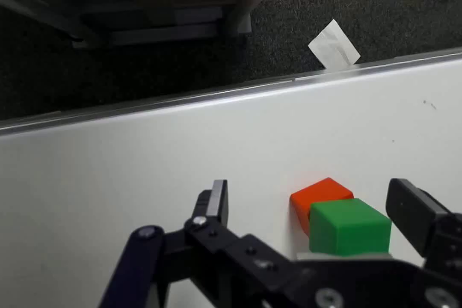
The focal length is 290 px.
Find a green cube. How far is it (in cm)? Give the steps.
Position in the image: (350, 228)
Edge pixels: (310, 227), (390, 227)
Size in the image = 390 - 310 = 80 px
Physical size ≈ 6.6 cm
Depth = focal length · physical size / size in the image = 290 · 6.6 / 80 = 23.9 cm
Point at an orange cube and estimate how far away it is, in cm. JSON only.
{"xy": [326, 191], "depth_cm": 30.0}
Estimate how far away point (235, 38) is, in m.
1.10
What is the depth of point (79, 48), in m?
0.97
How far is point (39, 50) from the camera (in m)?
1.00
